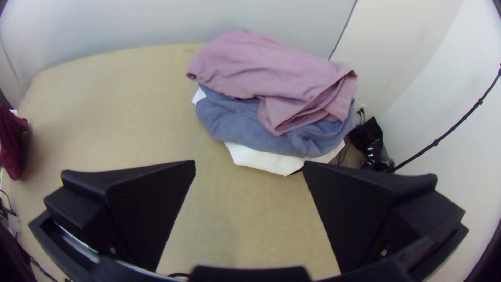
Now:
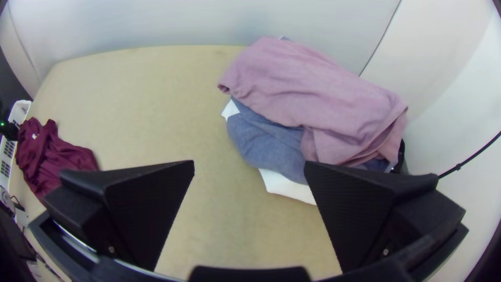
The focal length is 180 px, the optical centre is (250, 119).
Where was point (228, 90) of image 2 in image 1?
[195, 77]
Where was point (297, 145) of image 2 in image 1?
[255, 115]
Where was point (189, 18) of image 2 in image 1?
[161, 21]
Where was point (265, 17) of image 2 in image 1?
[230, 15]
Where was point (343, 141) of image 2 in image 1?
[290, 104]
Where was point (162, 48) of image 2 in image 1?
[138, 49]
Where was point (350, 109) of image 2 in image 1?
[297, 78]
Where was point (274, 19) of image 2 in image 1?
[239, 16]
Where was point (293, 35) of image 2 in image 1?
[257, 30]
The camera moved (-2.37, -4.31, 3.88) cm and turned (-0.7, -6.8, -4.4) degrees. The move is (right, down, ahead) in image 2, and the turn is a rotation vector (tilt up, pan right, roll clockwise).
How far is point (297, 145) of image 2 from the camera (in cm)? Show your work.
Match in image 1: (255, 115)
Lens distortion: small
Without the rotation = (255, 115) rotated by (0.7, 6.8, 4.4) degrees = (277, 114)
Disparity in y = 114 - 145 = -31 px
Pixels from centre = 114 - 119 = -5 px
Depth = (focal length · move down - pixels from centre · move ahead) / disparity = (180 · (-4.31) - (-5) · 3.88) / (-31) = (-775.8 - (-19.4)) / (-31) = -756.4 / (-31) = 24.4 cm
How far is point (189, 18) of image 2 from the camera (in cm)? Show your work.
Match in image 1: (161, 21)
Lens distortion: too large to triangulate
Depth by eye ≈ 47.2 cm
